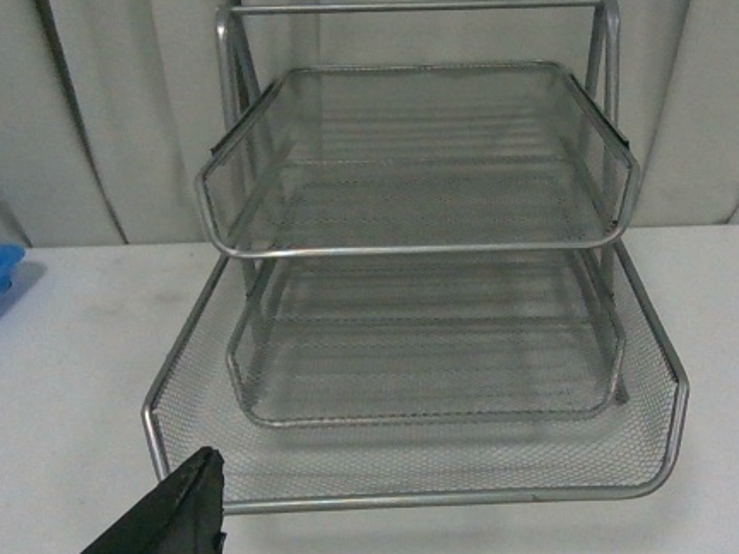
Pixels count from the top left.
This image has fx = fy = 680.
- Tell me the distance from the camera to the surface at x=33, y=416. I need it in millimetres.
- ~532 millimeters.
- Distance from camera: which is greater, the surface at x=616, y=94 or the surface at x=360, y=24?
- The surface at x=360, y=24.
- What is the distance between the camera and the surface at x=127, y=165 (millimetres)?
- ~719 millimeters.
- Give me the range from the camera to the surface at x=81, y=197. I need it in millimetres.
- ~736 millimeters.
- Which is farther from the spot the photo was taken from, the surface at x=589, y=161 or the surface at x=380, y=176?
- The surface at x=380, y=176.
